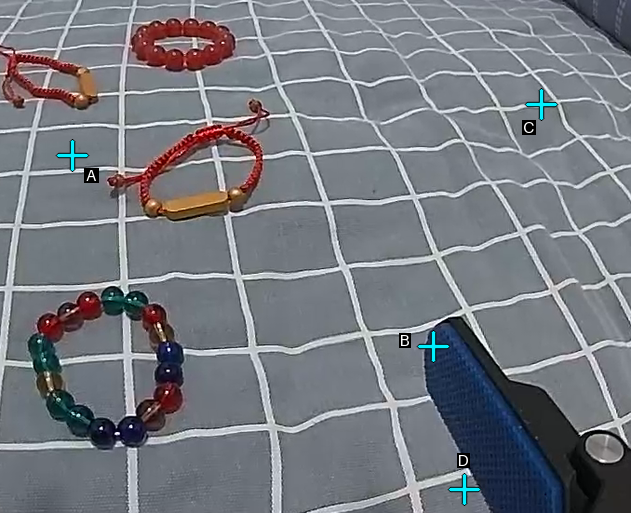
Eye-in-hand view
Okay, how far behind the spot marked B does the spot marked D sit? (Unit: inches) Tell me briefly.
2.6 inches more distance.
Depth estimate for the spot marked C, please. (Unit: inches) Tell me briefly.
Estimated at 14.4 inches.
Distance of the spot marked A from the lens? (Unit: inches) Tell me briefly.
I'd estimate 10.7 inches.
